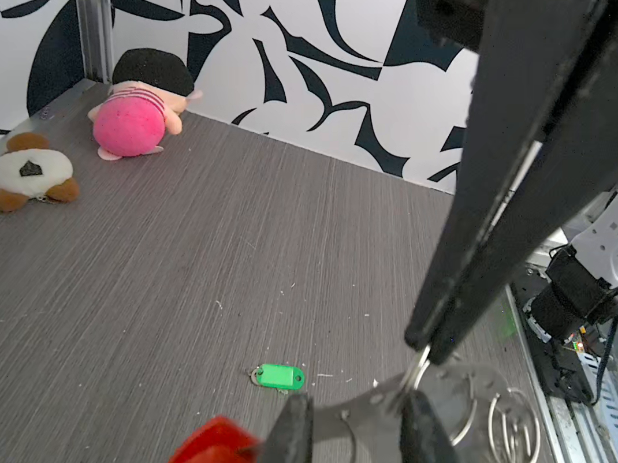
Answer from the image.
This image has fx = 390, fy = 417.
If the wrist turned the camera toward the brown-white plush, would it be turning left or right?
left
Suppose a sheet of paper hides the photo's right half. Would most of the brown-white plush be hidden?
no
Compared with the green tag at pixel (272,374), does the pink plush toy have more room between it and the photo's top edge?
no
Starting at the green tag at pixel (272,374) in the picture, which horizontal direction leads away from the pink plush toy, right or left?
right
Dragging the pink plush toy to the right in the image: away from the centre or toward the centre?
toward the centre
